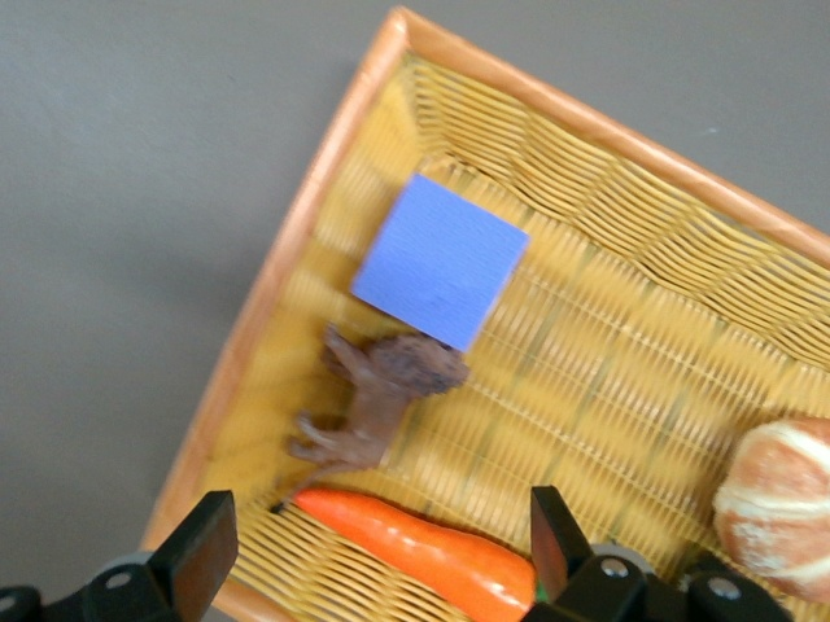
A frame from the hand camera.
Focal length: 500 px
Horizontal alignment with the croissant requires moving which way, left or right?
right
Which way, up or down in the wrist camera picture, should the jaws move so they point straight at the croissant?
down
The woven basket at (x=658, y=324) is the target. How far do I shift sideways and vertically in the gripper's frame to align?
right: 15.0 centimetres and up: 3.9 centimetres
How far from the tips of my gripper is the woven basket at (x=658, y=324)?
about 20.0 centimetres
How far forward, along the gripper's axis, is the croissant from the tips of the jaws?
about 8.2 centimetres
